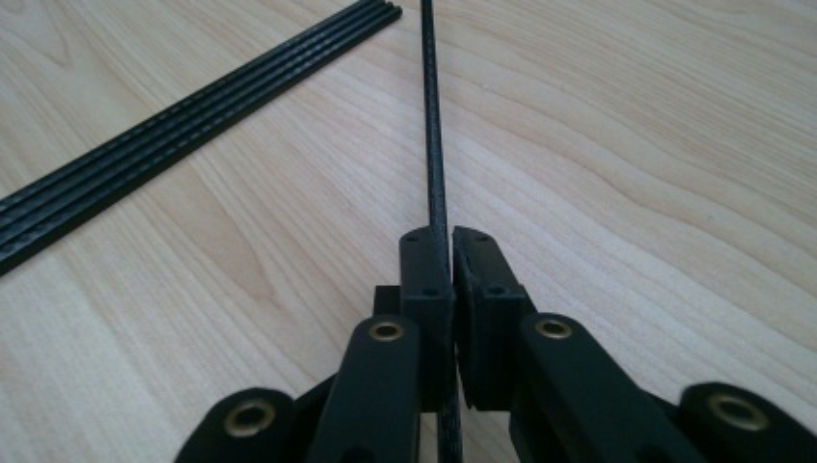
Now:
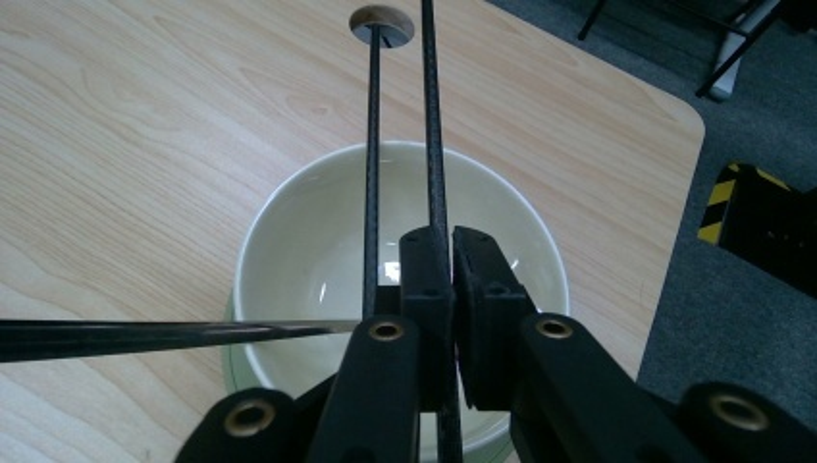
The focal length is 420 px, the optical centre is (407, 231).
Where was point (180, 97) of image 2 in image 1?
out of view
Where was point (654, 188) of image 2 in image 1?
out of view
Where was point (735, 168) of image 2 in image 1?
out of view
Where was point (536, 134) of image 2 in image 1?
out of view
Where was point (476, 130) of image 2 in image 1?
out of view
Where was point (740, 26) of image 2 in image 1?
out of view
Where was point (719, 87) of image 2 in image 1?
out of view
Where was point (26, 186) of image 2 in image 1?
[595, 57]
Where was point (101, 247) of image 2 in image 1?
[720, 134]
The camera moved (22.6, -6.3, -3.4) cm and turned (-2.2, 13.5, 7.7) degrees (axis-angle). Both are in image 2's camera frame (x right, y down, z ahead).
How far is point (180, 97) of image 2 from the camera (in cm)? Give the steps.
In image 1: out of view, so can't triangulate
Estimated depth ~ 25.9 cm
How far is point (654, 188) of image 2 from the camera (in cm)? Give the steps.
In image 1: out of view, so can't triangulate
Estimated depth ~ 28.2 cm
